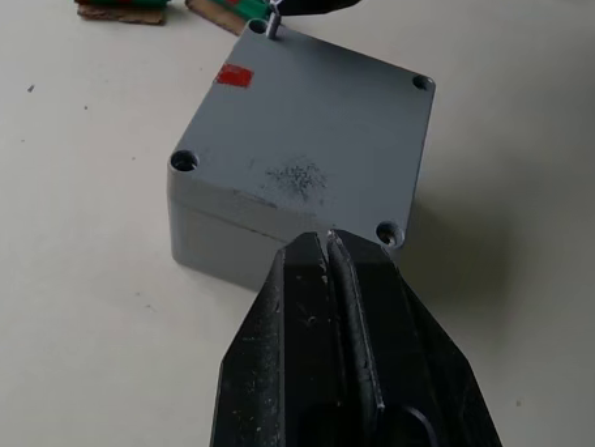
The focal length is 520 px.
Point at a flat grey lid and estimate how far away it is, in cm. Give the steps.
Location: (302, 130)
Endpoints: (208, 95), (417, 168)
Apparent span = √((417 − 208)² + (168 − 95)²) = 221 px
True span ≈ 7.1 cm
Depth = focal length × true span / apparent span = 520 × 7.1 / 221 = 16.7 cm
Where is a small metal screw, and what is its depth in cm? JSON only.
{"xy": [272, 22], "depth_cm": 18.1}
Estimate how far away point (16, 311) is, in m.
0.176
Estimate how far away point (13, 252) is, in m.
0.188
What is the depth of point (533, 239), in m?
0.231
